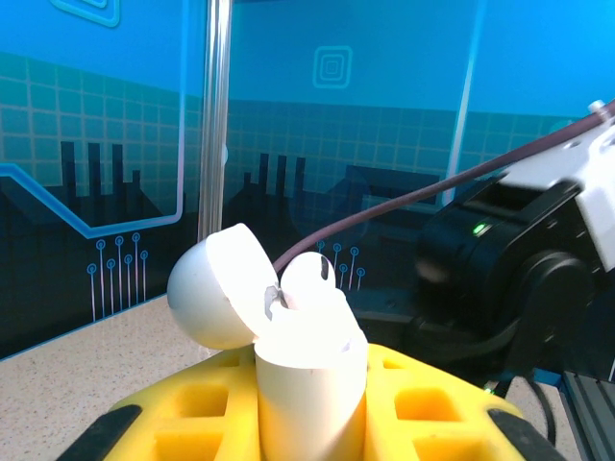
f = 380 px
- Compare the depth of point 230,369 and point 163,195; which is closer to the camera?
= point 230,369
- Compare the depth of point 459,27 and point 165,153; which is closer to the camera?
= point 459,27
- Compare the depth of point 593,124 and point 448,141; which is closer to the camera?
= point 593,124
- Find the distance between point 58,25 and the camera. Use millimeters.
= 520
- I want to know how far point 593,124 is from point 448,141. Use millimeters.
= 460
